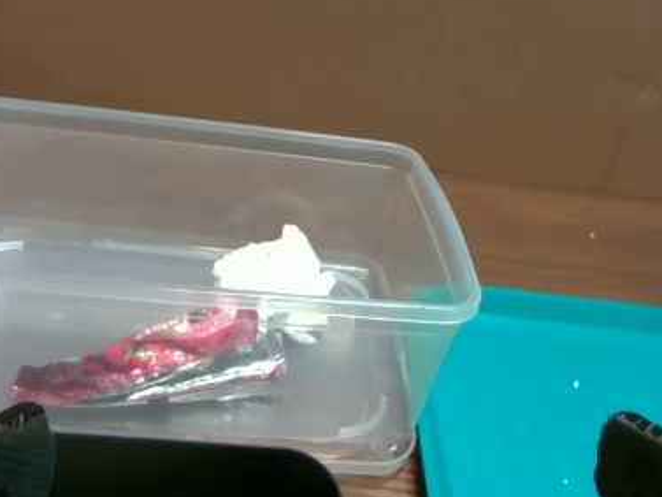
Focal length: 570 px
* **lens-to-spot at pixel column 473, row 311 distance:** 9 inches
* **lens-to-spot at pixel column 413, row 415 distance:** 11 inches
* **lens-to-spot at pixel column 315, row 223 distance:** 16 inches
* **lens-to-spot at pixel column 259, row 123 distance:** 24 inches
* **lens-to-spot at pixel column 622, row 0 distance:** 21 inches
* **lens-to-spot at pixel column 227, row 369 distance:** 10 inches
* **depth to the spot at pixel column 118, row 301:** 9 inches
